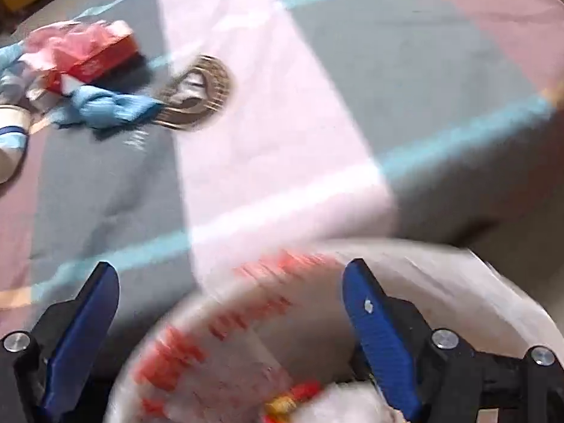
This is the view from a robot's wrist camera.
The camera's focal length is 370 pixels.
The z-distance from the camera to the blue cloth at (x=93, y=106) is 12 in.
